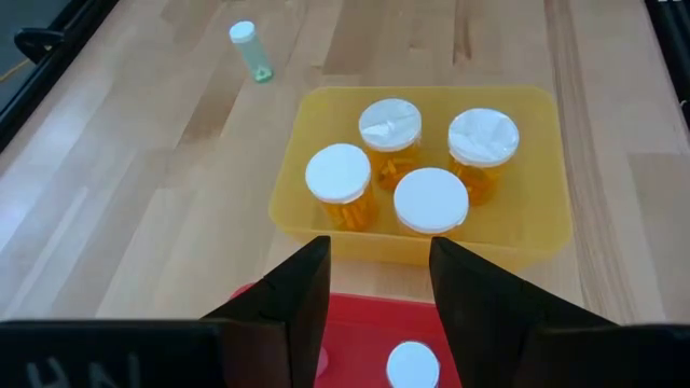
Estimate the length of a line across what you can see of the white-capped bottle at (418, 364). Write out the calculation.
Physical span ≈ 2.7 cm
Opposite edges: (386, 364), (439, 364)
Span in pixels = 439 - 386 = 53 px
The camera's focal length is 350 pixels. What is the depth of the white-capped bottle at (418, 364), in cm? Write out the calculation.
Distance = focal length * physical span / span in pixels = 350 * 2.7 / 53 = 17.8 cm
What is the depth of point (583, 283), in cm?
24.2
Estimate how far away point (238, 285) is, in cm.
28.7
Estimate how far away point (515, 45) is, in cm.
36.6
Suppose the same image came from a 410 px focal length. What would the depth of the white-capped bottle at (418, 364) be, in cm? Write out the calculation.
Distance = focal length * physical span / span in pixels = 410 * 2.7 / 53 = 20.9 cm
